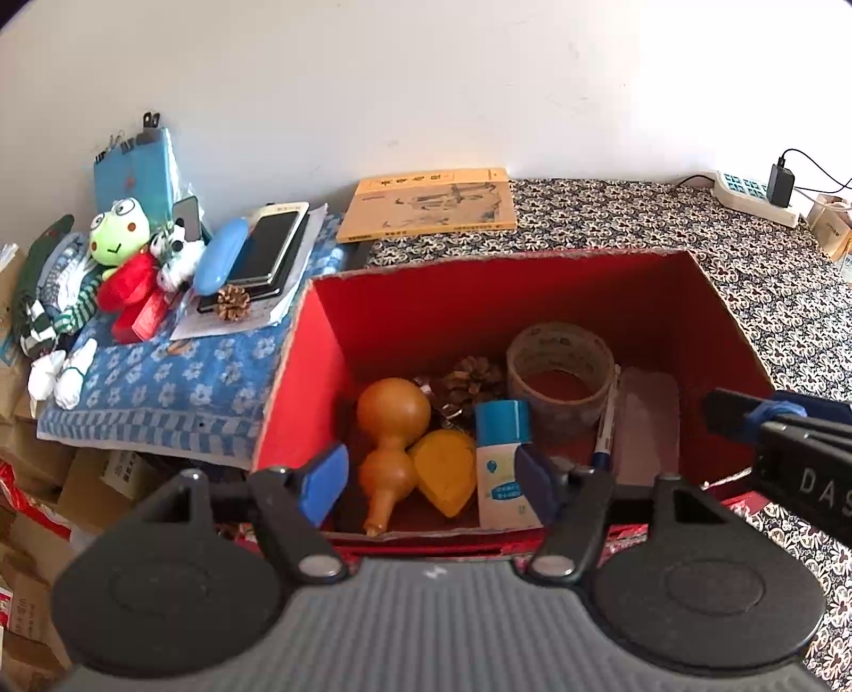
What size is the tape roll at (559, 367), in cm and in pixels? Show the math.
True size ~ 9.4 cm
Edges: (531, 325), (593, 427)
Size in pixels = sqrt((593 - 531)**2 + (427 - 325)**2) = 119 px
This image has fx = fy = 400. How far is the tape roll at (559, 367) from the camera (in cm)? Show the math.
Depth = focal length * true size / size in pixels = 400 * 9.4 / 119 = 31.6 cm
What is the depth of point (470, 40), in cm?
44.7
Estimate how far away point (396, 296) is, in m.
0.288
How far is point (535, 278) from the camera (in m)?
0.276
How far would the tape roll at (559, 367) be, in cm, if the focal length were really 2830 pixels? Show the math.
Depth = focal length * true size / size in pixels = 2830 * 9.4 / 119 = 223.5 cm
